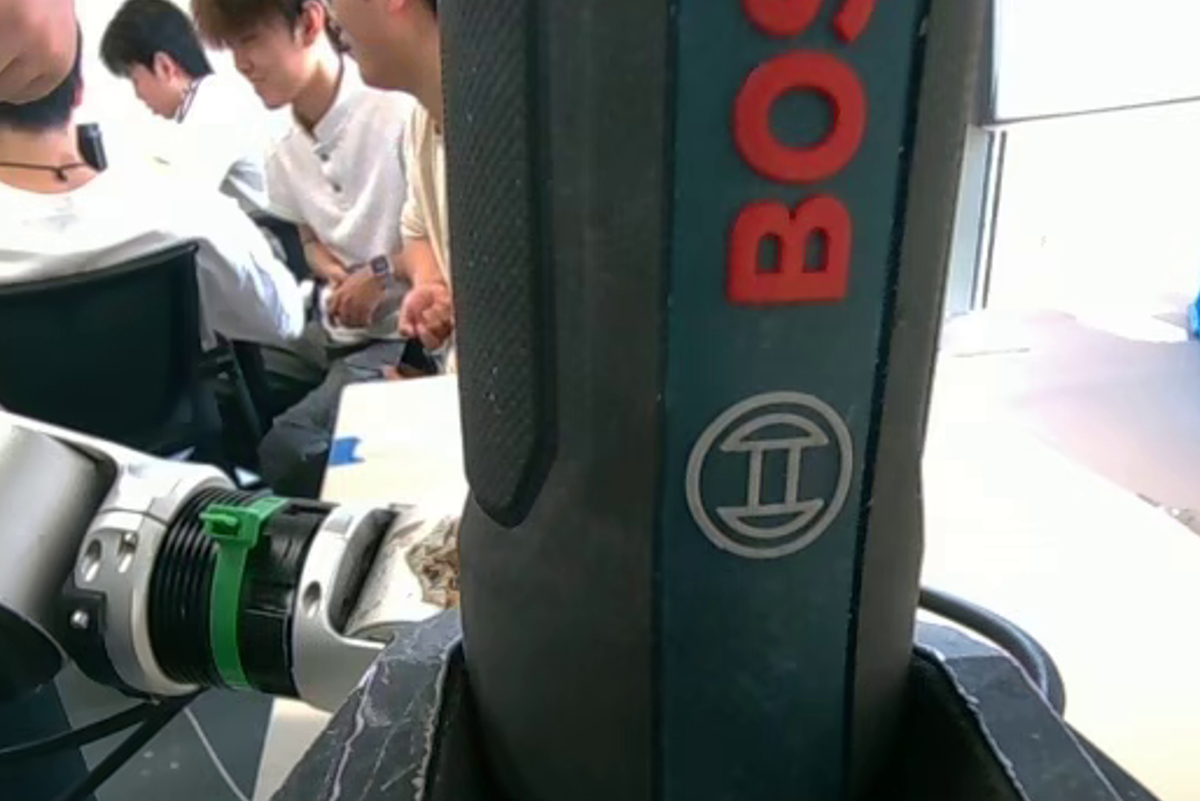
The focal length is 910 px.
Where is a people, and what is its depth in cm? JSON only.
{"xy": [337, 178], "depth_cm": 144.1}
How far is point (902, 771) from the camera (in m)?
0.08
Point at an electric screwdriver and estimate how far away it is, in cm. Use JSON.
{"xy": [706, 166], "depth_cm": 5.4}
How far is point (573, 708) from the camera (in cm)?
6.7
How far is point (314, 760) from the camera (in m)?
0.07
